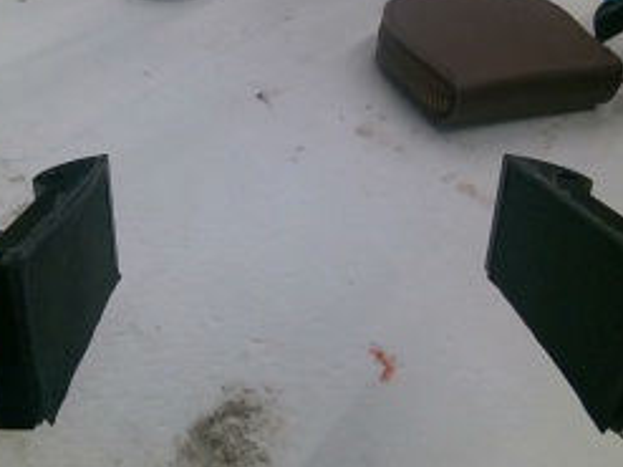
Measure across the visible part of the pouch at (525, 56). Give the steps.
Actual size: about 11.5 cm
Edge pixels: (377, 56), (616, 56)
Size in the image = 616 - 377 = 239 px
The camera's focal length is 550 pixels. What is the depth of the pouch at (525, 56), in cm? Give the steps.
Depth = focal length * actual size / size in the image = 550 * 11.5 / 239 = 26.5 cm
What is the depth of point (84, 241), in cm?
8.8
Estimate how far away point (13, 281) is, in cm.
6.8
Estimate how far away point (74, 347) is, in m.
0.084
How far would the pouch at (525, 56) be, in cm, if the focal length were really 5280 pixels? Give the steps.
Depth = focal length * actual size / size in the image = 5280 * 11.5 / 239 = 254.1 cm
